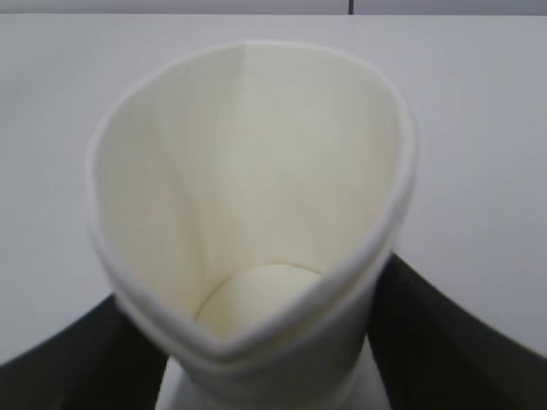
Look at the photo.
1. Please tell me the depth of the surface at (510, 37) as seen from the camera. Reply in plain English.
Looking through the camera, the surface at (510, 37) is about 29.0 centimetres away.
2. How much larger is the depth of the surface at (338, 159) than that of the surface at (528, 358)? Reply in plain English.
The camera's distance to the surface at (338, 159) is greater than its distance to the surface at (528, 358) by 5.1 centimetres.
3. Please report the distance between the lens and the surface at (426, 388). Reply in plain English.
The depth of the surface at (426, 388) is 8.2 centimetres.
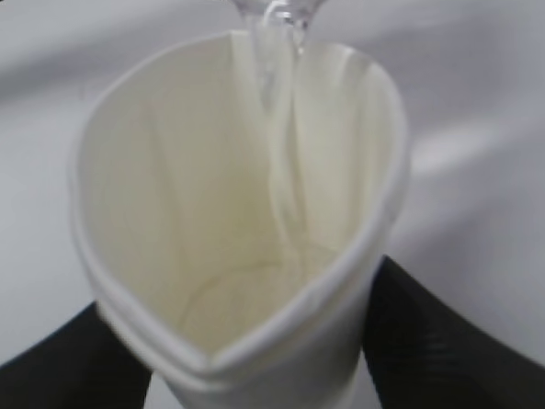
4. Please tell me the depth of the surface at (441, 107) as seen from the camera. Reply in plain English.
Looking through the camera, the surface at (441, 107) is about 28.0 centimetres away.
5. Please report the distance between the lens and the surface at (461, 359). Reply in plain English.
The depth of the surface at (461, 359) is 7.4 centimetres.
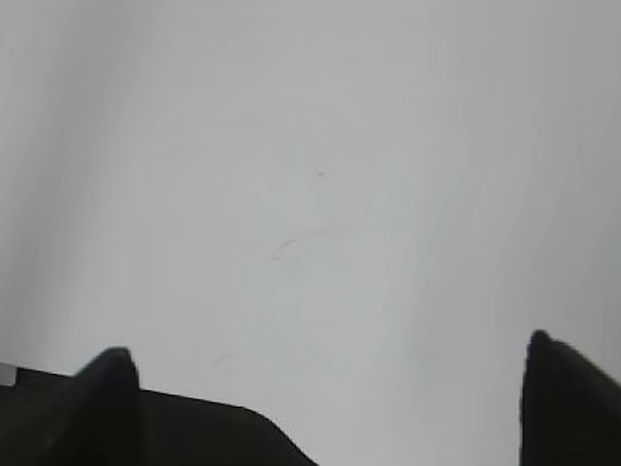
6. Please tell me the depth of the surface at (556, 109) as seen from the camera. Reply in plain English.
Looking through the camera, the surface at (556, 109) is about 41.5 centimetres away.
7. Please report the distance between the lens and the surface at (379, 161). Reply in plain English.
The depth of the surface at (379, 161) is 42.9 centimetres.
